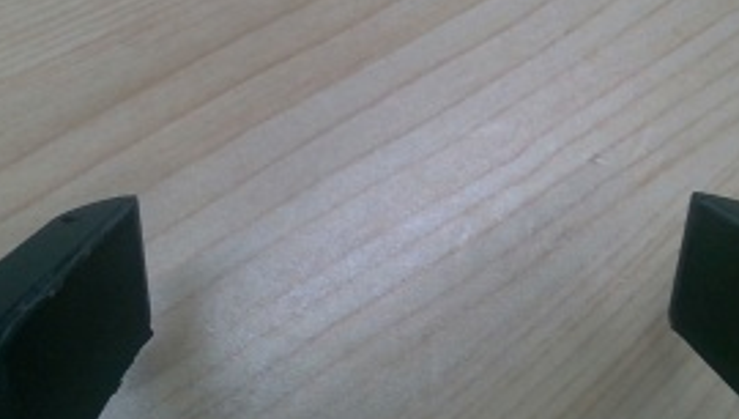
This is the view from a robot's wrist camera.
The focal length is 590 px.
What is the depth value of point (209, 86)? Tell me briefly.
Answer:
Roughly 4.9 inches from the viewpoint.
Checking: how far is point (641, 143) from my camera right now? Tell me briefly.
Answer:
Looks like 4.9 inches.
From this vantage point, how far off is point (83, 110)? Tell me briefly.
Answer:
Around 4.7 inches.
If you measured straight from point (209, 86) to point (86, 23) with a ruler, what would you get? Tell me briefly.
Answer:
Close to 1.3 inches.
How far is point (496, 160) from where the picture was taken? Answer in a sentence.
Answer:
It's about 4.8 inches away.
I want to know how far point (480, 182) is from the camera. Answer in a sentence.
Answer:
It's 4.7 inches away.
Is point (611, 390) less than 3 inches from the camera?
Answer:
no
